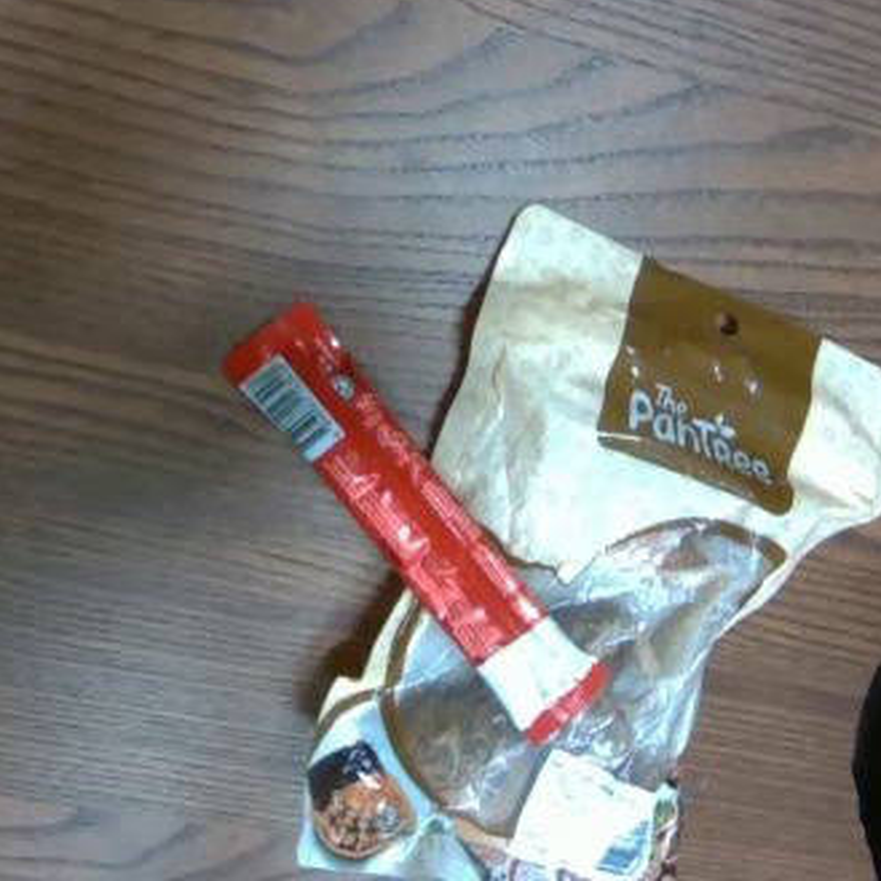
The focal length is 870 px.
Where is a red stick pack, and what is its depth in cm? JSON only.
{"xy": [405, 531], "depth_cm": 26.8}
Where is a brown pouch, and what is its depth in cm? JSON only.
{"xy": [676, 496], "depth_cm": 26.4}
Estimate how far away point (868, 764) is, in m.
0.09
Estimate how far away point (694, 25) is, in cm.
26.1
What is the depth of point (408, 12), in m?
0.25
